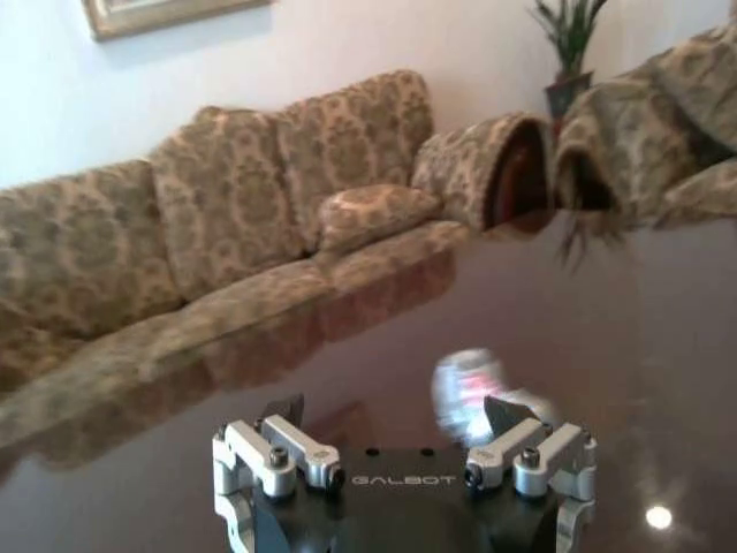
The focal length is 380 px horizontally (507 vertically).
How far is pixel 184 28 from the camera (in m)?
1.74

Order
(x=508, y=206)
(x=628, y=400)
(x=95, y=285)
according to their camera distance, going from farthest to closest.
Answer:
1. (x=95, y=285)
2. (x=508, y=206)
3. (x=628, y=400)

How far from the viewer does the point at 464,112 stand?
2.14 m

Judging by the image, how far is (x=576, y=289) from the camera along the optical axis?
52.9 centimetres

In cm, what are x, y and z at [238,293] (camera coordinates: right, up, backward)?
(-44.6, -2.3, -124.8)

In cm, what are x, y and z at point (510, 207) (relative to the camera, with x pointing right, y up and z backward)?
(47.6, 19.7, -128.9)

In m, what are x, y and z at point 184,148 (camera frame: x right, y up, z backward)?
(-0.788, 0.428, -1.562)

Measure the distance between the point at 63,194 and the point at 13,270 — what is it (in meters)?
0.27

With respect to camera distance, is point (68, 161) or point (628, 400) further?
point (68, 161)

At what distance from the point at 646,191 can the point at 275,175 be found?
1.34m

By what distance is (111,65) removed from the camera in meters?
1.67

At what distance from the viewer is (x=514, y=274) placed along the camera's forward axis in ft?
2.09

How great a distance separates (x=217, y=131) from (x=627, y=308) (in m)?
1.58

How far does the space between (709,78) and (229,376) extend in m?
1.28

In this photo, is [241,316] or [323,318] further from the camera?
[241,316]

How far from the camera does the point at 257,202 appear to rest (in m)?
1.60

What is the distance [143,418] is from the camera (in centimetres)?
57.3

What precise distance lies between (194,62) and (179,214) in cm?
61.4

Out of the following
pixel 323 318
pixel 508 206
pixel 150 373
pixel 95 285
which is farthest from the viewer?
pixel 95 285

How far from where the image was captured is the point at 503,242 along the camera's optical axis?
30.95 inches

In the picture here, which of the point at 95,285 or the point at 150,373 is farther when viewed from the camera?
the point at 95,285

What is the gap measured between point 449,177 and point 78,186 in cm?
145.7

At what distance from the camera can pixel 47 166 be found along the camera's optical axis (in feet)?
5.40
